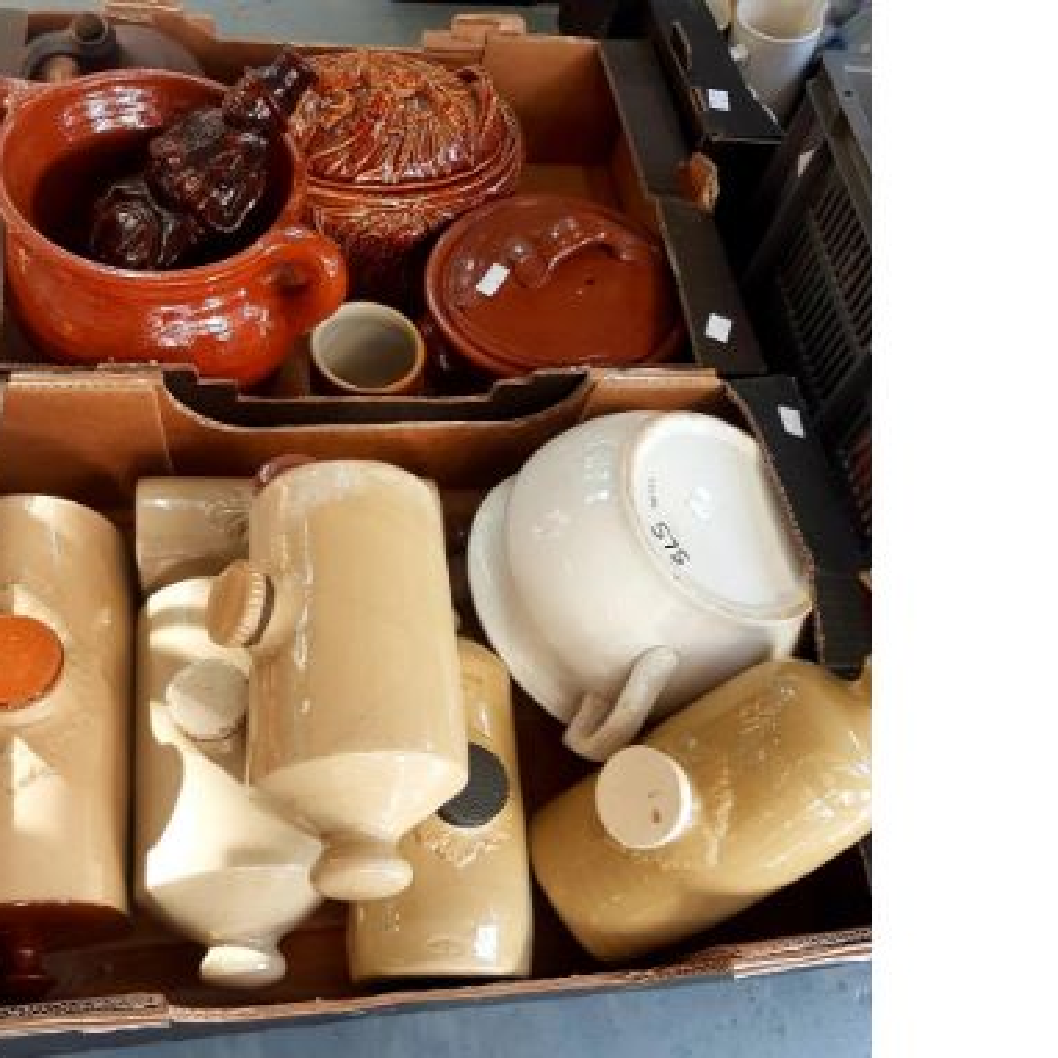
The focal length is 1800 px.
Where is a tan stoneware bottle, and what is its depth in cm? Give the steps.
Location: (45, 740)
Edge pixels: (34, 995), (51, 497)
Span in the image = sqrt((51 - 34)**2 + (995 - 497)**2) = 498 px
True span ~ 27.7 cm
Distance from the camera = focal length * true span / span in the image = 1800 * 27.7 / 498 = 100.1 cm
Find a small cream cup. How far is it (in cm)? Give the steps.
Location: (366, 353)
Edge pixels: (311, 344), (422, 358)
Span in the image = sqrt((422 - 311)**2 + (358 - 344)**2) = 112 px
True span ~ 7.7 cm
Distance from the camera = focal length * true span / span in the image = 1800 * 7.7 / 112 = 123.8 cm
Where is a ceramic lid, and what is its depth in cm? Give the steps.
Location: (552, 286)
Edge pixels: (427, 272), (674, 300)
Span in the image = sqrt((674 - 427)**2 + (300 - 272)**2) = 249 px
True span ~ 17.1 cm
Distance from the camera = focal length * true span / span in the image = 1800 * 17.1 / 249 = 123.6 cm
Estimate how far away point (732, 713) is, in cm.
101.7
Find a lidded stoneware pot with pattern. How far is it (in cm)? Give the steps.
Location: (400, 159)
Edge pixels: (361, 297), (427, 62)
Span in the image = sqrt((427 - 361)**2 + (297 - 62)**2) = 244 px
True span ~ 17.2 cm
Distance from the camera = focal length * true span / span in the image = 1800 * 17.2 / 244 = 126.9 cm
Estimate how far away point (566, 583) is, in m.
1.068
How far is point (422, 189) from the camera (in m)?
1.265
